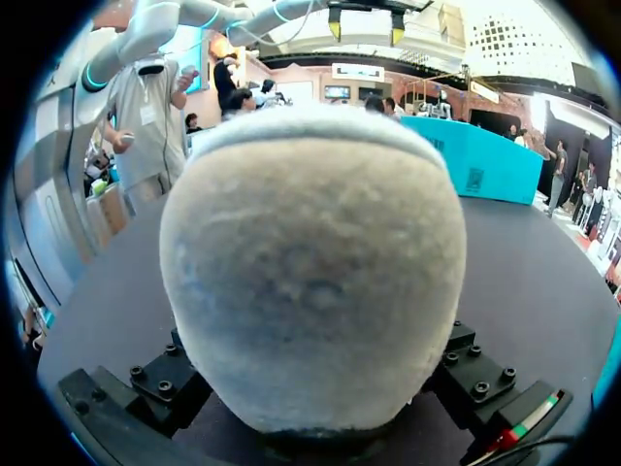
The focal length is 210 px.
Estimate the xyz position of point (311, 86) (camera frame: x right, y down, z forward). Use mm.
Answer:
(-333, -4194, 4508)

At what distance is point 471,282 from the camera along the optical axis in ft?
0.49

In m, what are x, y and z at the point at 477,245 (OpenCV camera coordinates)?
(0.186, 0.008, 0.196)

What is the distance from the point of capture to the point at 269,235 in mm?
34

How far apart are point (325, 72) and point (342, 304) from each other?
20.540ft

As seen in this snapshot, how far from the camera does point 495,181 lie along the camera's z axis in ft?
0.97

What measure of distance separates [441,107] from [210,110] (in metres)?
4.50

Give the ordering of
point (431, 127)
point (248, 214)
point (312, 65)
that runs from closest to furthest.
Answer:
point (248, 214) → point (431, 127) → point (312, 65)

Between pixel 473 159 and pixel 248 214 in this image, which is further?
pixel 473 159

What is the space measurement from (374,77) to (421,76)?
1494 millimetres

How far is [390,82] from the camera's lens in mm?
4286

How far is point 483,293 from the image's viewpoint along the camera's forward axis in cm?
13.7

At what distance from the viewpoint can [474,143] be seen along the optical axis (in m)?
0.26

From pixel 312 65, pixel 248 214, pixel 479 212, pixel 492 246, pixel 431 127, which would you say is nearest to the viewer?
pixel 248 214

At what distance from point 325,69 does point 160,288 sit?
6.24 metres

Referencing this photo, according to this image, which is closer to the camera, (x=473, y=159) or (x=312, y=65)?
(x=473, y=159)

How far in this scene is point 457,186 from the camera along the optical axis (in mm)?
323

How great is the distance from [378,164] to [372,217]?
11 millimetres

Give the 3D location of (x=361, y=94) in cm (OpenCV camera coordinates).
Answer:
(103.0, -396.9, 455.1)

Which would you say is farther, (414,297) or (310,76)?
(310,76)

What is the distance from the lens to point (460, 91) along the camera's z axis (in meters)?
3.79

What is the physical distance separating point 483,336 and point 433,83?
6717 millimetres

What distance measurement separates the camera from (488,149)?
10.34 inches
